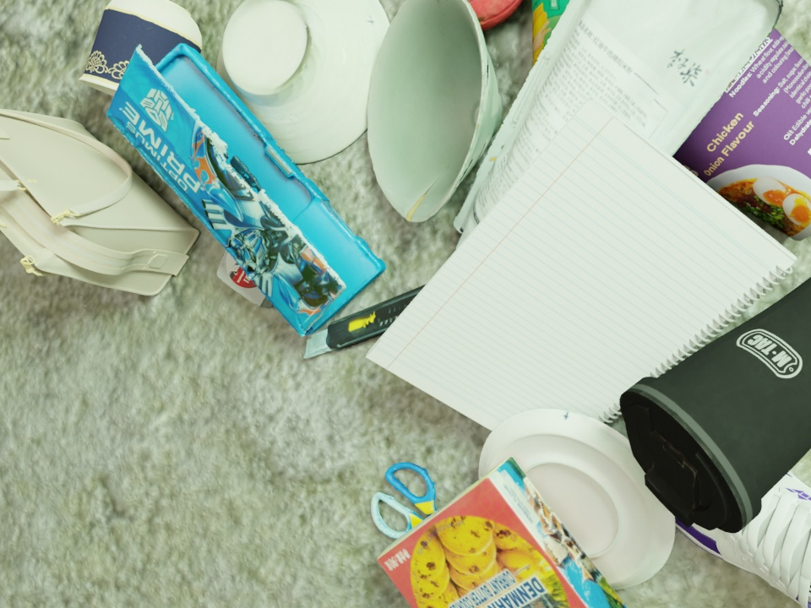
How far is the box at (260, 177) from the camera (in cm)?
61.8
